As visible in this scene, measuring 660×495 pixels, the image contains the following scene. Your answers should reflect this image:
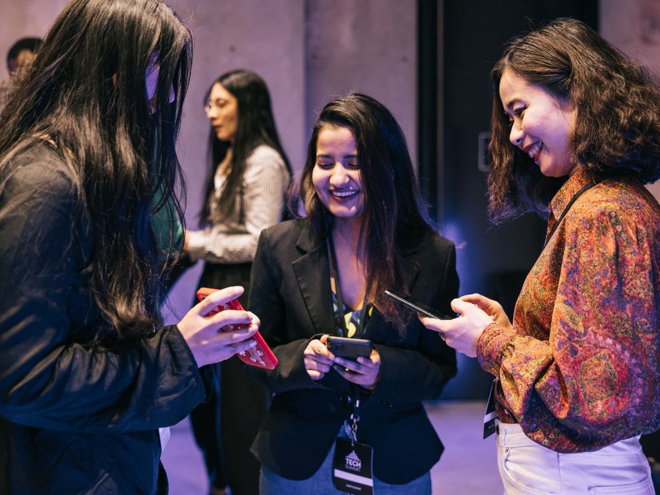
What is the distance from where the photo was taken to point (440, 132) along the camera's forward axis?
5.34 metres

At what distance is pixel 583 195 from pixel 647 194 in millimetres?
130

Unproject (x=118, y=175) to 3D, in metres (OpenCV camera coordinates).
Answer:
(-0.36, -0.12, 1.28)

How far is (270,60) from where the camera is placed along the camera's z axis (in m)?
4.92

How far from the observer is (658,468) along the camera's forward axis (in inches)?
88.4

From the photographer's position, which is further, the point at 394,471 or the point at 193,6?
the point at 193,6

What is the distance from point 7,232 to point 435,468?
3383mm

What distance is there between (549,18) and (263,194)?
279 cm

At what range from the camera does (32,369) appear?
45.6 inches

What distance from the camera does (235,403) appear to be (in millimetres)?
3189

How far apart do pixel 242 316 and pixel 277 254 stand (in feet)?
2.64

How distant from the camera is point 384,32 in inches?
211

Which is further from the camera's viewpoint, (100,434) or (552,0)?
(552,0)

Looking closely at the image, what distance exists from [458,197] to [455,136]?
0.44 metres

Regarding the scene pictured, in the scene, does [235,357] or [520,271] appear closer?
[235,357]

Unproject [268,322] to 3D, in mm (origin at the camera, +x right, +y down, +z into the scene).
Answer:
(-171, 206, 2078)

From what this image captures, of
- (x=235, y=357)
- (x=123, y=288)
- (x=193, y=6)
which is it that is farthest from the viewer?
(x=193, y=6)

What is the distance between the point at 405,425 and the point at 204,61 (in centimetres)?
351

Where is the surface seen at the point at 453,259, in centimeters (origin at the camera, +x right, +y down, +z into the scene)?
(34, 3, 208)

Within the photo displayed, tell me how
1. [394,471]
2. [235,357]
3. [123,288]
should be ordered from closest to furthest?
[123,288] < [394,471] < [235,357]

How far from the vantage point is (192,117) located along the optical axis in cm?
489

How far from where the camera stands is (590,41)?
5.07 ft

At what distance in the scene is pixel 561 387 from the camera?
135cm
